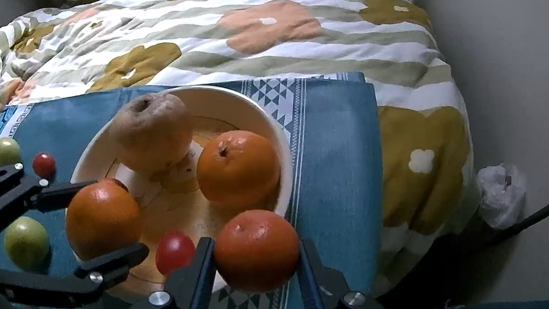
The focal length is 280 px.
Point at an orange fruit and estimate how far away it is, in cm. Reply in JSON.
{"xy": [256, 251], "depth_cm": 9.9}
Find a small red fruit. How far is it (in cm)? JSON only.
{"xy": [174, 253], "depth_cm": 17.7}
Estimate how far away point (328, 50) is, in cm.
59.8
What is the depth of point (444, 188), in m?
0.401
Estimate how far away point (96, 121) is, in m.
0.306
